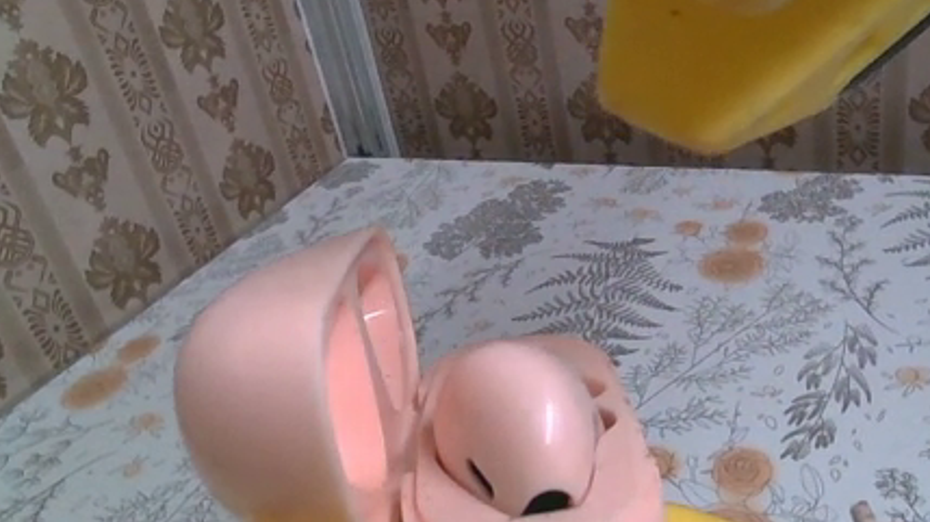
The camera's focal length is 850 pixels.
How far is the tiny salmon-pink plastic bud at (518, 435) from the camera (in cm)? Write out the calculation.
Real size ~ 1.3 cm
Opposite edges: (518, 341), (518, 516)
Size in the image = 516 - 341 = 175 px
Distance = focal length * real size / size in the image = 850 * 1.3 / 175 = 6.3 cm
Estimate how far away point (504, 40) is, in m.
0.753
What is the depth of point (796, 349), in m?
0.447
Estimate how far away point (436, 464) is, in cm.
6.7
